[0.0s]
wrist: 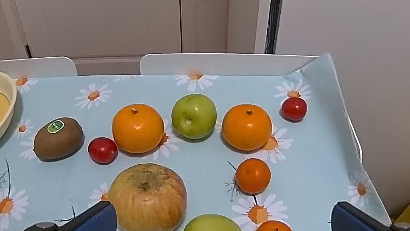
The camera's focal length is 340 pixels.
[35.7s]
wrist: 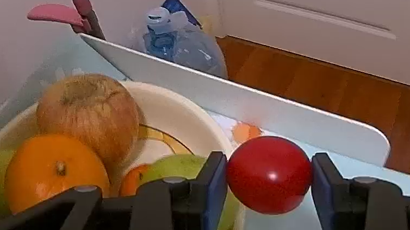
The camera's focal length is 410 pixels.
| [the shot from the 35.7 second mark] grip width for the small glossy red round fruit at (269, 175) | 29 millimetres. |
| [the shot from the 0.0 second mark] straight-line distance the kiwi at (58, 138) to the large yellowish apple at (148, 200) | 162 millimetres. |
